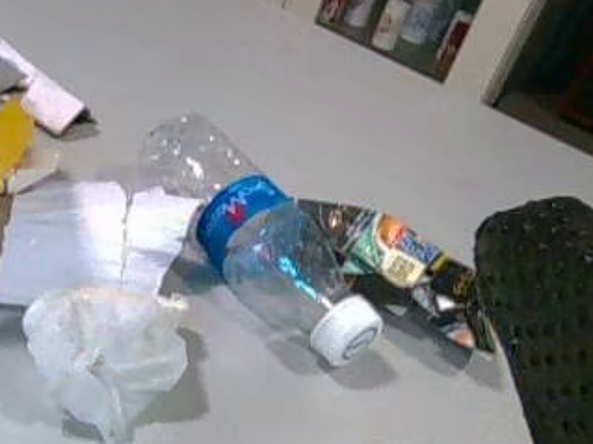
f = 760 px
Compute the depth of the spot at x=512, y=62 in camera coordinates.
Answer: Roughly 111.6cm from the viewpoint.
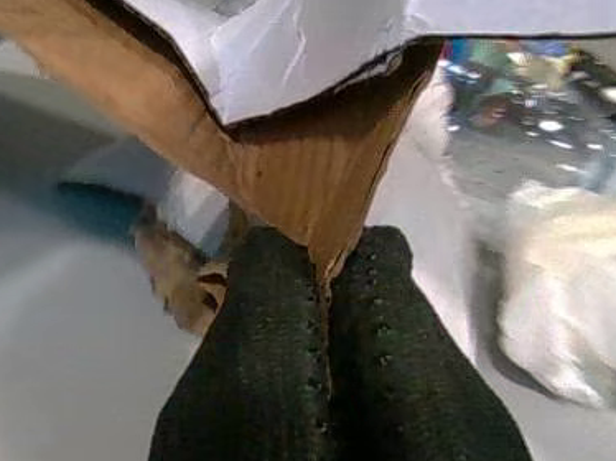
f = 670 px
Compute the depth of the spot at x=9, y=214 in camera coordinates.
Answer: Roughly 16.7cm from the viewpoint.
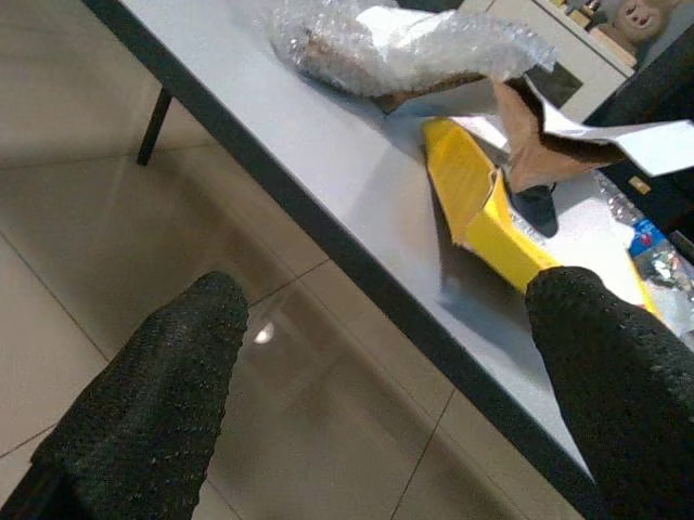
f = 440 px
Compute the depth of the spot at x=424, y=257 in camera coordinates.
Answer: Roughly 19.8cm from the viewpoint.
